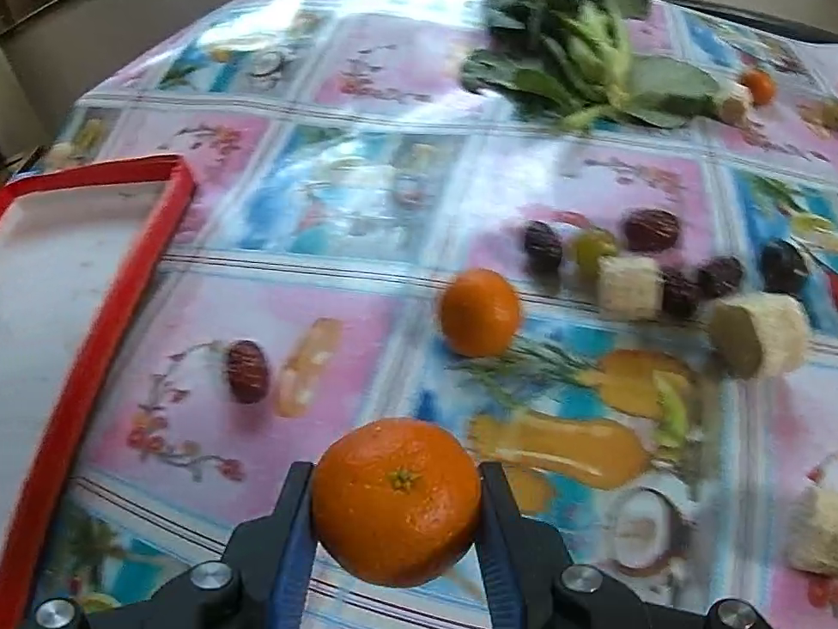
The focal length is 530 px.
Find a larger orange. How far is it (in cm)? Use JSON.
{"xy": [396, 487], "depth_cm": 9.5}
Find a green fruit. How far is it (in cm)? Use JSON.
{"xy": [596, 243], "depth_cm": 20.9}
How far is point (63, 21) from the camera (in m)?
1.231
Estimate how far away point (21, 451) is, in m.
0.218
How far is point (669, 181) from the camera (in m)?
0.253
